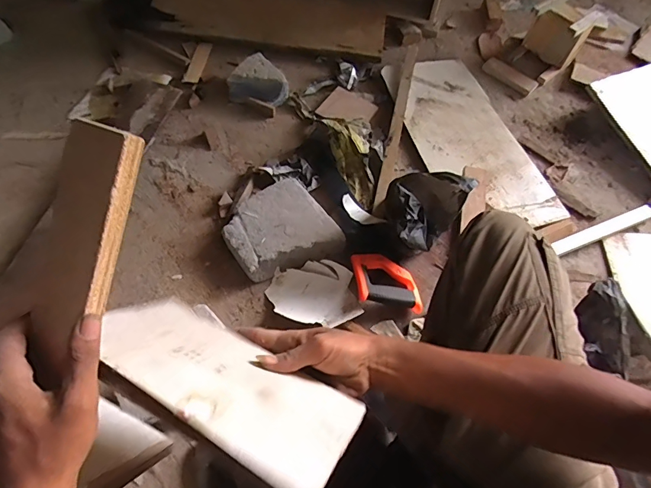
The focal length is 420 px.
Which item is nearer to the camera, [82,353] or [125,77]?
[82,353]

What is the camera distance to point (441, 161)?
100.3cm

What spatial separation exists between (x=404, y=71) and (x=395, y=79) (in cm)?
3.0

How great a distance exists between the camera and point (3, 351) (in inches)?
11.57

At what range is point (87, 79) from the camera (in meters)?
1.08

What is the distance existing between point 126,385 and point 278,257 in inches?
20.10

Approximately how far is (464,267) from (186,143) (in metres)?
0.73

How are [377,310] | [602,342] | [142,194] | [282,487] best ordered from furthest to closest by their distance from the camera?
1. [142,194]
2. [377,310]
3. [602,342]
4. [282,487]

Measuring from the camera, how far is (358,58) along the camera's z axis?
1149mm

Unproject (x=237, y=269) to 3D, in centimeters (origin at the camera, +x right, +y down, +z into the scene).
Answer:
(-18.3, 5.3, 86.0)

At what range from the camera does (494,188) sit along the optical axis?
3.218 ft

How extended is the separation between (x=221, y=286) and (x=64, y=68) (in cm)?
77.0

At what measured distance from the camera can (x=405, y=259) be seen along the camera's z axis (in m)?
0.87

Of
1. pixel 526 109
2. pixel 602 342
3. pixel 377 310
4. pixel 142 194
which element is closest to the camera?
pixel 602 342

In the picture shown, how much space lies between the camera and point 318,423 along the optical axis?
35.1cm

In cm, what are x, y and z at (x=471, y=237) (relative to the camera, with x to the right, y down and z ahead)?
(20.7, -1.0, 59.2)

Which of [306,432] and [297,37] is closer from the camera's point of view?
[306,432]

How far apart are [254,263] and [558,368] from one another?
1.806ft

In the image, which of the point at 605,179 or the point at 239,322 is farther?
the point at 605,179

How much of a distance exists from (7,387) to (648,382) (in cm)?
81.7

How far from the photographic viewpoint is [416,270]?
2.833ft

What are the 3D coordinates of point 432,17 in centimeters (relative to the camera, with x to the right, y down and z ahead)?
(31.4, -66.2, 121.8)

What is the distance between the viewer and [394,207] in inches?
30.48
